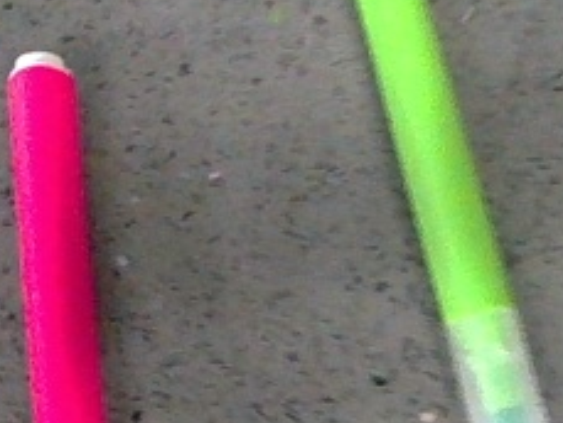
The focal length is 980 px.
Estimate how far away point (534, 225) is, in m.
0.216
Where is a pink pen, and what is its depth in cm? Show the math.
Location: (43, 99)
Edge pixels: (27, 351), (98, 345)
Apparent span = √((98 - 27)² + (351 - 345)²) = 71 px
Physical span ≈ 1.5 cm
Distance from the camera = focal length · physical span / apparent span = 980 · 1.5 / 71 = 20.7 cm
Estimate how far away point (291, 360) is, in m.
0.214
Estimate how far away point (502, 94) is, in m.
0.225
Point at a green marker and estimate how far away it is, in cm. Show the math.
Location: (458, 242)
Edge pixels: (414, 211), (483, 192)
Apparent span = √((483 - 414)² + (211 - 192)²) = 72 px
Physical span ≈ 1.5 cm
Distance from the camera = focal length · physical span / apparent span = 980 · 1.5 / 72 = 20.4 cm
